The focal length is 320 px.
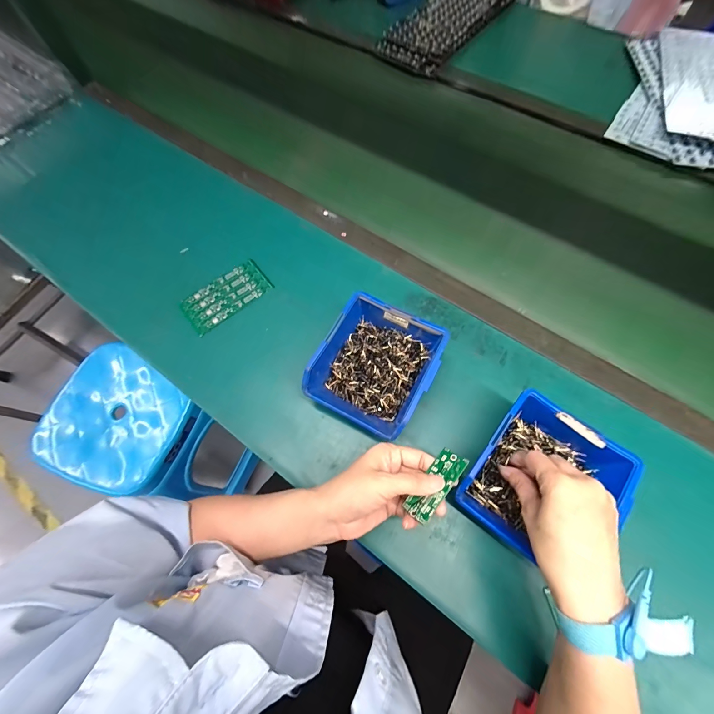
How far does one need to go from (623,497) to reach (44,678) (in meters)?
0.397

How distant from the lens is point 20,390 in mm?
1224

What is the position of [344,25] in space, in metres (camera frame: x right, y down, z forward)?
(-0.032, -0.831, 0.795)

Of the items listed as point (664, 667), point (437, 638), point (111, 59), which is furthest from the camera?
point (111, 59)

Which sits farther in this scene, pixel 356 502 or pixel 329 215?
pixel 329 215

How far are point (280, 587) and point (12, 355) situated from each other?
4.855 feet

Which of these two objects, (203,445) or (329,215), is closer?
(329,215)

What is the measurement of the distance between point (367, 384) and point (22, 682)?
0.290 meters

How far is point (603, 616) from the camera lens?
21.0 cm

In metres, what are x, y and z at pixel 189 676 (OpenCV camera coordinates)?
(-0.067, 0.128, 0.127)

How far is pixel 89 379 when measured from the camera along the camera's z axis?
68.2 cm

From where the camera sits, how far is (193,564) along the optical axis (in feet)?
0.909

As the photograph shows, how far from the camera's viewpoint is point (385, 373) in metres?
0.360

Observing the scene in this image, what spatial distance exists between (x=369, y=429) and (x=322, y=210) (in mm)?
362

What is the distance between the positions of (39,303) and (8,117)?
70.5 centimetres

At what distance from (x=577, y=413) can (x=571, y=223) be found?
0.315 m

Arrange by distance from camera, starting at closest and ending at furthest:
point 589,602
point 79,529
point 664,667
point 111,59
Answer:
point 589,602 < point 79,529 < point 664,667 < point 111,59

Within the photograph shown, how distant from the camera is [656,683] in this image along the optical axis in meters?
0.292

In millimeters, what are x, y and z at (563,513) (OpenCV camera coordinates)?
(149, 113, 230)

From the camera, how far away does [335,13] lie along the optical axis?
0.798 metres

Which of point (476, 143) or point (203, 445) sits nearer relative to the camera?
point (476, 143)

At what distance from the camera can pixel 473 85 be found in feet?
2.104

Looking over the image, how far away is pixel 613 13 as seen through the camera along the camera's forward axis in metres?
0.780
